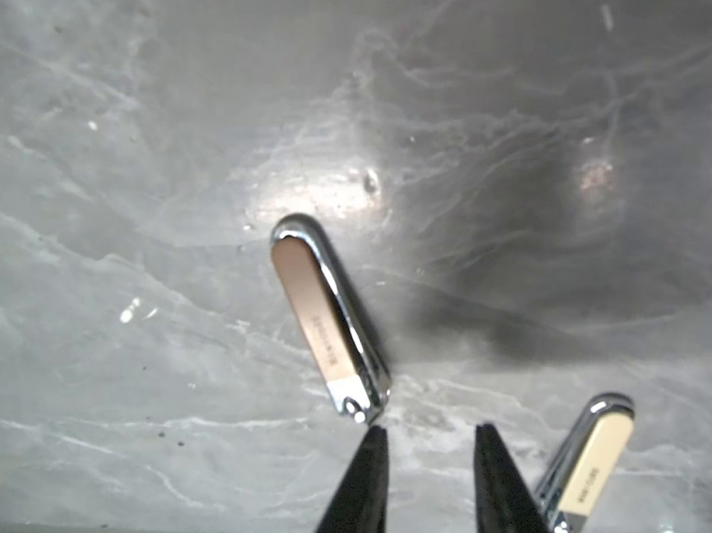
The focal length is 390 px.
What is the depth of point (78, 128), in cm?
8.8
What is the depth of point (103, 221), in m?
0.10
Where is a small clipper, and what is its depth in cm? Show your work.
Position in the image: (357, 379)
Endpoints: (302, 331), (355, 308)
Size in the image = sqrt((355 - 302)**2 + (331 - 308)**2) = 58 px
Physical size ~ 1.6 cm
Depth = focal length * physical size / size in the image = 390 * 1.6 / 58 = 10.8 cm
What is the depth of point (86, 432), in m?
0.15
